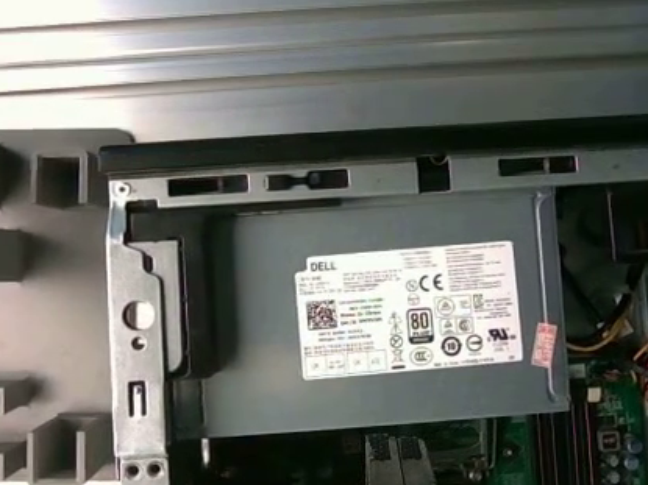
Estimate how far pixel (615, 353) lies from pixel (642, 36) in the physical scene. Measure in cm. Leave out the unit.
19.8
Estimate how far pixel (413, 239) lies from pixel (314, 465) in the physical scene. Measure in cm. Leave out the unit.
18.8
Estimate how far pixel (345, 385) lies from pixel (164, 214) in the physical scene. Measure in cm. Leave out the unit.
8.5
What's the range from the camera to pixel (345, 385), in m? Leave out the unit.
0.215
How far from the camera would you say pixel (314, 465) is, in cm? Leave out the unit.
34.9
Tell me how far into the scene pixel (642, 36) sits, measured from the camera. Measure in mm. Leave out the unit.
371
